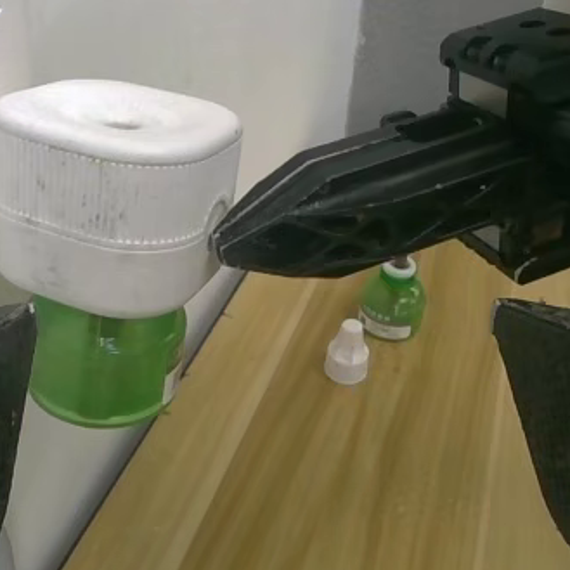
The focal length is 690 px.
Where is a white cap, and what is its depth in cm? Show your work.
Position in the image: (349, 350)
Endpoints: (344, 385), (351, 320)
Span in the image = √((351 − 344)² + (385 − 320)²) = 65 px
Real span ≈ 4.2 cm
Depth = focal length × real span / span in the image = 690 × 4.2 / 65 = 44.6 cm
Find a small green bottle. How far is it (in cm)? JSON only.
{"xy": [395, 297], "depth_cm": 46.7}
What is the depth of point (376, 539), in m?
0.355
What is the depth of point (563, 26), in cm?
15.6
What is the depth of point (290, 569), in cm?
34.2
